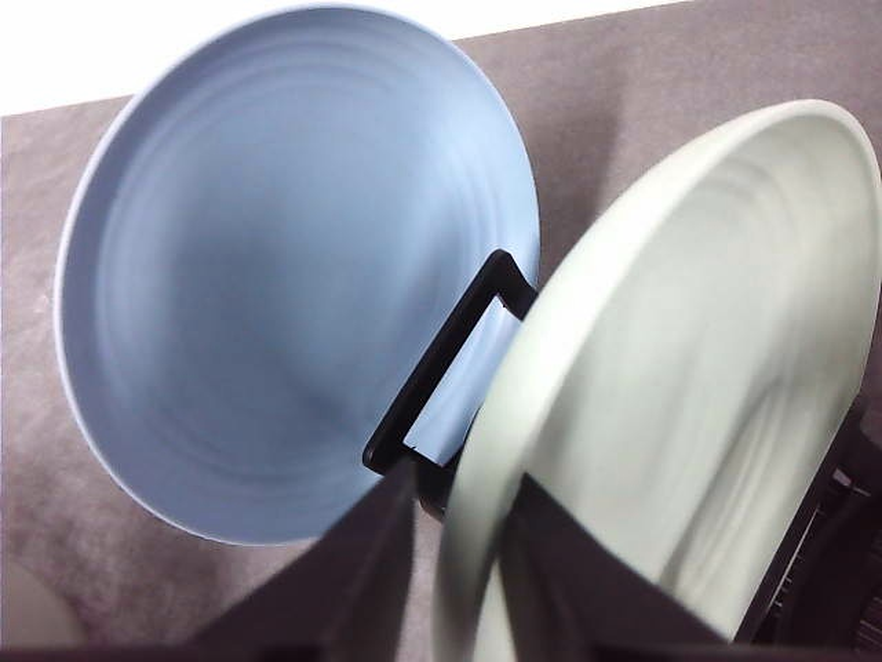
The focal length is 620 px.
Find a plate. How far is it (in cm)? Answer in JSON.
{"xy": [290, 210], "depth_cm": 23.2}
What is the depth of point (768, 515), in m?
0.22
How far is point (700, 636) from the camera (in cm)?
6.9
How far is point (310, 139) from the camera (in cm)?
22.7
